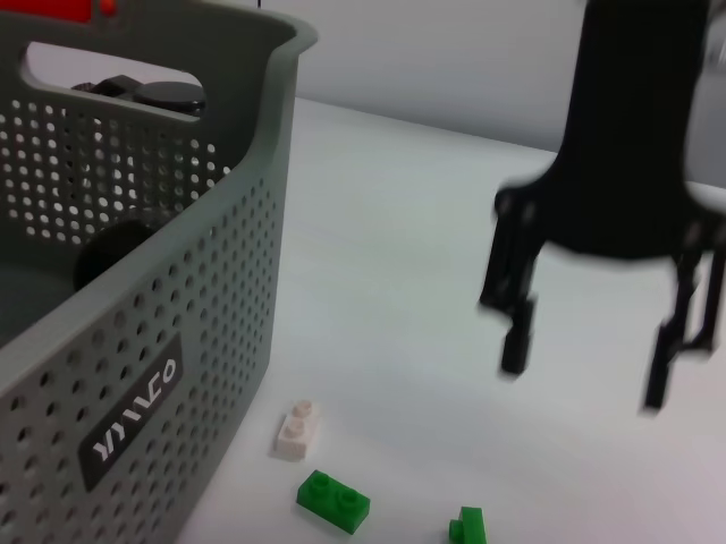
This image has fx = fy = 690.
which way does the white block @ (296, 436) need to move to get to the grey basket @ (132, 374)? left or right? -> Left
The grey basket @ (132, 374) is the target. Which way does the small green block @ (323, 495) have to move in the image to reach it, right or left? -> Left
Is the white block @ (296, 436) too wide for fingers limited to a 3 centimetres opening? (Y/N) -> N
Which way does the grey basket @ (132, 374) need to move relative to the camera to reach the white block @ (296, 436), farther or closer? -> Farther
